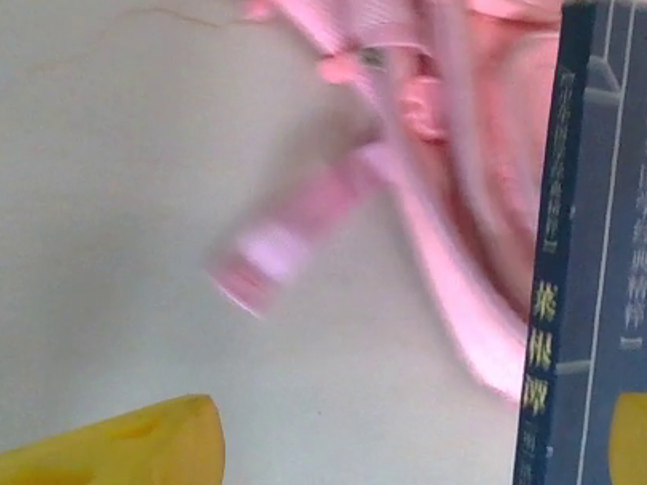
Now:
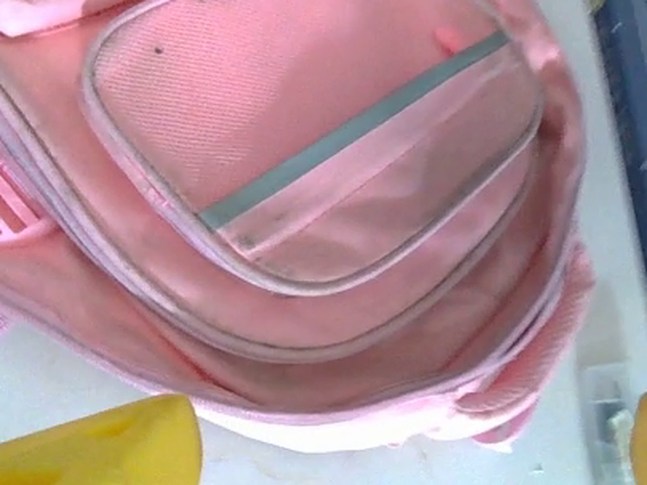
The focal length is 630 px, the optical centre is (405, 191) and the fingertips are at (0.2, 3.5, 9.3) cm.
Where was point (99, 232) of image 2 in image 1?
[476, 158]
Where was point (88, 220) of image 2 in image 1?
[473, 147]
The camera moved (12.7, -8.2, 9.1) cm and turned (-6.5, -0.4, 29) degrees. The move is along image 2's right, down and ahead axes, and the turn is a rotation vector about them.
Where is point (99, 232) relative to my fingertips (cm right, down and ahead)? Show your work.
Same point in image 1: (476, 158)
Lens distortion: small
With the camera's turn undone = (476, 158) rotated by (6.5, 0.4, -29) degrees = (438, 56)
Shift in x = 438 - 99 = 339 px
Pixels from centre = 438 - 405 = 33 px
Depth = (focal length * move right - pixels from centre * move ahead) / shift = (630 * 12.7 - 33 * 9.1) / 339 = (8001 - 300.3) / 339 = 7700.7 / 339 = 22.7 cm
Right of the camera = (x - centre x) * depth / focal length = (99 - 405) * 22.7 / 630 = -11.0 cm
Down from the camera = (y - centre y) * depth / focal length = (232 - 191) * 22.7 / 630 = 1.5 cm
Offset = (right, down, depth) - fingertips = (-11.0, 1.5, 22.7) - (0.2, 3.5, 9.3) = (-11.2, -2.0, 13.4) cm
Between the fingers? no
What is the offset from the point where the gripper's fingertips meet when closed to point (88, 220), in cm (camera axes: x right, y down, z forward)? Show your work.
Same point in image 1: (473, 147)
Lens distortion: small
With the camera's turn undone = (473, 147) rotated by (6.5, 0.4, -29) degrees = (430, 48)
Shift in x = 430 - 88 = 342 px
Pixels from centre = 430 - 405 = 25 px
Depth = (focal length * move right - pixels from centre * move ahead) / shift = (630 * 12.7 - 25 * 9.1) / 342 = (8001 - 227.5) / 342 = 7773.5 / 342 = 22.7 cm
Right of the camera = (x - centre x) * depth / focal length = (88 - 405) * 22.7 / 630 = -11.4 cm
Down from the camera = (y - centre y) * depth / focal length = (220 - 191) * 22.7 / 630 = 1.0 cm
Offset = (right, down, depth) - fingertips = (-11.4, 1.0, 22.7) - (0.2, 3.5, 9.3) = (-11.6, -2.5, 13.4) cm
Between the fingers? no
